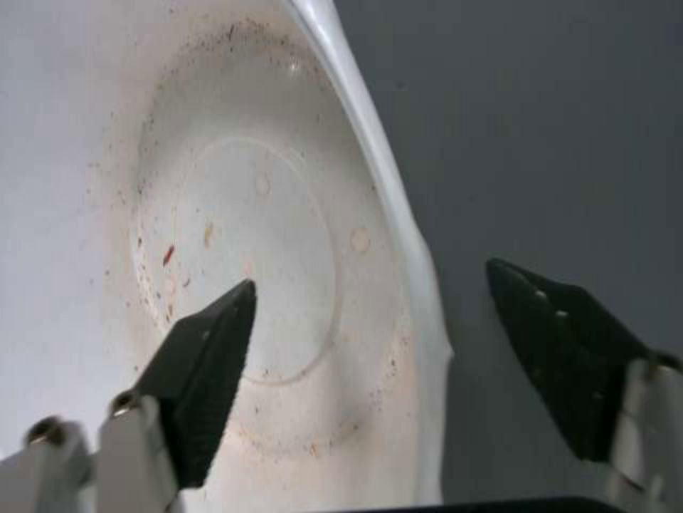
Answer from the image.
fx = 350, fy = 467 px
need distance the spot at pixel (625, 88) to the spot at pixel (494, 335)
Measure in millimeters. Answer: Looks like 92 millimeters.
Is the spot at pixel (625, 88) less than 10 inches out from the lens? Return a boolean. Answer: true
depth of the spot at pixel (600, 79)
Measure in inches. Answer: I'd estimate 5.5 inches.
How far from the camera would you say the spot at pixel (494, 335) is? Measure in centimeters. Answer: It's roughly 16.7 centimeters from the lens.
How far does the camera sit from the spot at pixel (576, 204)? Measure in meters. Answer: The camera is 0.150 meters from the spot at pixel (576, 204).
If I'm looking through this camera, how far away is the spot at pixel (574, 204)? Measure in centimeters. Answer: It's roughly 15.0 centimeters from the lens.
